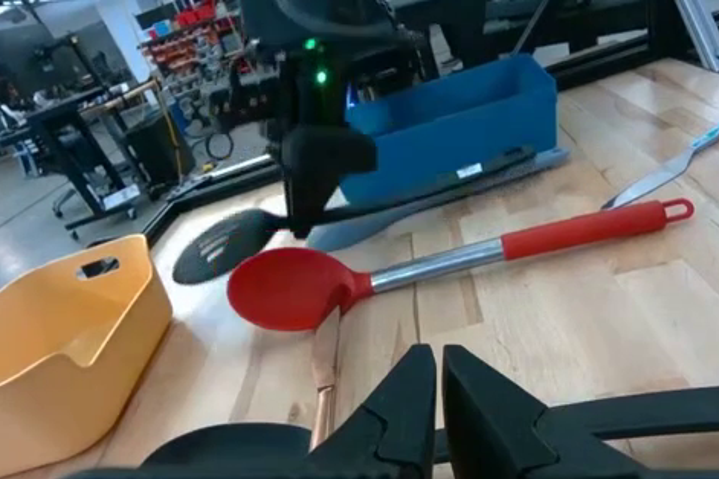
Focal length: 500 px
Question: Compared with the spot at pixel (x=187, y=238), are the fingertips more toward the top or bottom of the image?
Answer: The fingertips are nearer the bottom of the image than the spot at pixel (x=187, y=238).

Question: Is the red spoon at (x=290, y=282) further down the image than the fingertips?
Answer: No.

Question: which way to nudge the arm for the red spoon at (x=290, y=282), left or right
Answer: Looks like left.

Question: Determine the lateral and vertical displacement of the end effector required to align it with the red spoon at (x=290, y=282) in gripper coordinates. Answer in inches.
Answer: Move the gripper 3.5 inches left and 3.1 inches down.

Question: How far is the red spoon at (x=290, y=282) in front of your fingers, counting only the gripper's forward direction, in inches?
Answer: 10.3 inches more.

